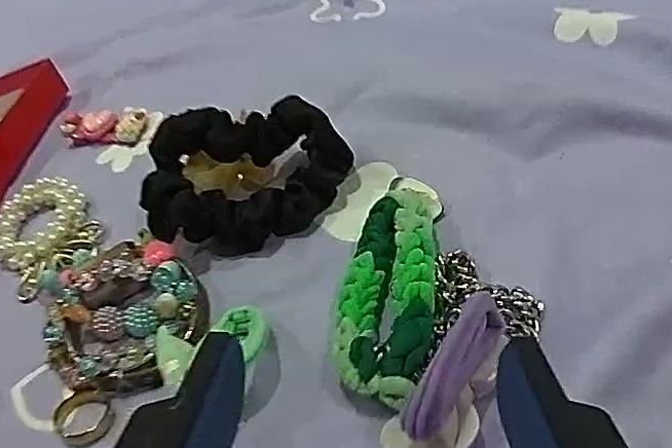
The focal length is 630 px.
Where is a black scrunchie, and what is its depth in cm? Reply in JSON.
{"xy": [178, 210], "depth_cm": 23.5}
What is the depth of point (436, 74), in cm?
27.7
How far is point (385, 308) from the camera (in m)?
0.20
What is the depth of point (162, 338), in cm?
19.4
